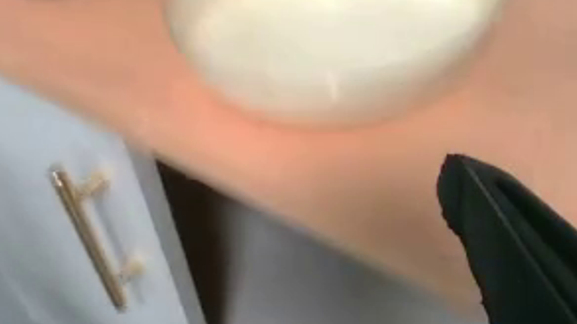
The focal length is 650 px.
From where this photo was taken, how far away is the shallow bowl at (x=338, y=0)? (in centimeters) Format: JSON

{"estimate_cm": 30.9}

Checking: how far is the point at (x=392, y=180) from my camera right now? (in centimeters) Format: JSON

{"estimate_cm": 22.2}

Say which is nearer to the lens: the point at (x=362, y=34) or the point at (x=408, y=131). Format: JSON

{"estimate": "point at (x=408, y=131)"}

i need the depth for the point at (x=372, y=105)
(in centimeters) Format: JSON

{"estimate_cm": 23.9}

Is the gap between the camera and the point at (x=123, y=115) smaller than 50 cm? Format: JSON

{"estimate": true}

